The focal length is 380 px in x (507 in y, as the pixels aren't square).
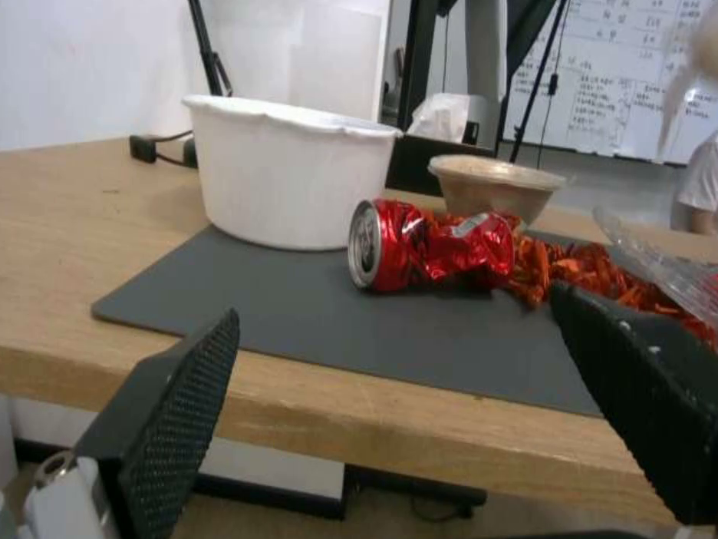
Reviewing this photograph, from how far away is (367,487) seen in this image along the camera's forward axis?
1.202m

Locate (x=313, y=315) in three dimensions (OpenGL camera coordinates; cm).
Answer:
(-3.0, -2.3, -24.7)

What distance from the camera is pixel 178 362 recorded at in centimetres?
8.6

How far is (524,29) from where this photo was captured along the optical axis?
122.3 cm

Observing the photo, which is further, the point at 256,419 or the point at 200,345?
the point at 256,419

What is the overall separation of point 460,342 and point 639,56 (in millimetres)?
2759

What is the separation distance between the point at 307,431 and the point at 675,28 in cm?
297.5

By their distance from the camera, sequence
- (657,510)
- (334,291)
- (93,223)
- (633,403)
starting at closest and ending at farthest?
(633,403)
(657,510)
(334,291)
(93,223)

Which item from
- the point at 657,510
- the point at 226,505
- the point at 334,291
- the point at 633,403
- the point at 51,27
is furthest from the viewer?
the point at 226,505

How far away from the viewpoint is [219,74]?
0.635m

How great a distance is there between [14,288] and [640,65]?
2.946 meters

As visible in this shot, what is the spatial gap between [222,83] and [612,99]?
2.537 meters

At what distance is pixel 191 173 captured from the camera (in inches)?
21.86

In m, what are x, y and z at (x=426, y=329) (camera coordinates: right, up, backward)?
(0.046, -0.030, -0.251)

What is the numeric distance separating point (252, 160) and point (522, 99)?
96.06 inches

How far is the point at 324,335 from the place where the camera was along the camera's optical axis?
0.228 m

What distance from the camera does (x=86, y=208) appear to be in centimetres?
37.0

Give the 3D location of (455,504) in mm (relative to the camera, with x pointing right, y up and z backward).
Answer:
(303, -555, -1162)

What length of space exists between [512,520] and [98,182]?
1272mm

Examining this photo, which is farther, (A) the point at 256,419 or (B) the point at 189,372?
(A) the point at 256,419

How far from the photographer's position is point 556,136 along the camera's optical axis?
2.399 meters

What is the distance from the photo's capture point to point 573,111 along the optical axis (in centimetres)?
234.9
